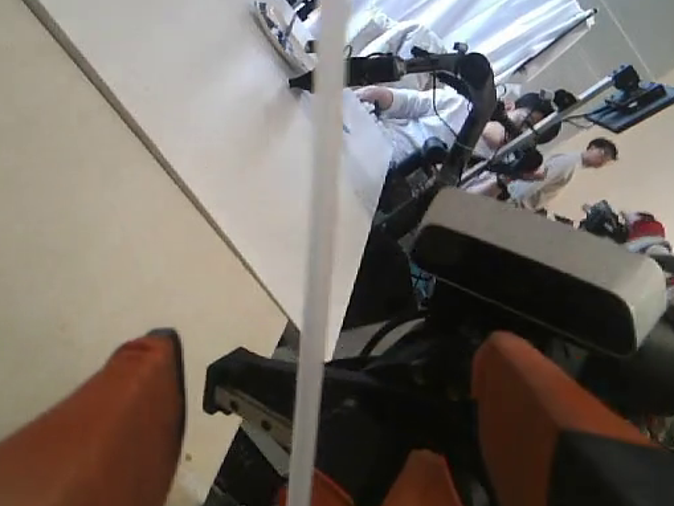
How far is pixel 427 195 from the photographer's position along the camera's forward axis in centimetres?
141.3

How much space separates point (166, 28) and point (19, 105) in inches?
19.40

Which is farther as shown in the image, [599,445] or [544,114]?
[544,114]

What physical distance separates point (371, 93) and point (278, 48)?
659 mm

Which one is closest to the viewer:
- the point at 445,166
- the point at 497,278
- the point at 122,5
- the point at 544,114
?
the point at 497,278

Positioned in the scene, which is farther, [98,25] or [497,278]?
[98,25]

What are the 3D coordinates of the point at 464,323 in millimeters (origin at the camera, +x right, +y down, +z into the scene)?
(45, 25, 236)

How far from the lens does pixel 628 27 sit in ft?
16.37

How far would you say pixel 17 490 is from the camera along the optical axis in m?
0.07

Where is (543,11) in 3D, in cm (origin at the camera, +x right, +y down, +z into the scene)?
(109.2, -127.7, 339.0)

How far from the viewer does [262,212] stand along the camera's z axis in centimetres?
94.1

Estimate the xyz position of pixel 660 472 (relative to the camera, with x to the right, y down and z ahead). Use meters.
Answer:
(0.037, 0.025, 0.078)

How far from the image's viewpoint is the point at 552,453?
0.295 ft

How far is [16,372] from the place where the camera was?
1.450ft

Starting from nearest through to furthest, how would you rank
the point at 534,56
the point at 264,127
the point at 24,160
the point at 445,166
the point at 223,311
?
the point at 24,160 < the point at 223,311 < the point at 264,127 < the point at 445,166 < the point at 534,56

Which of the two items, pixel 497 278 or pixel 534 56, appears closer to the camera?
pixel 497 278

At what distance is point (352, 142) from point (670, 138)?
414.2cm

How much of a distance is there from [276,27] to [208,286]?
3.671 feet

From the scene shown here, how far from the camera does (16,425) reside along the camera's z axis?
42.1 cm

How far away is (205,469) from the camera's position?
1.790ft

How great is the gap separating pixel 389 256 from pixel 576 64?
4.26 meters

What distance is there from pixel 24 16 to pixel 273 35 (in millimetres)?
937

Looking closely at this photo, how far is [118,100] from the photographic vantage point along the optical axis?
763mm
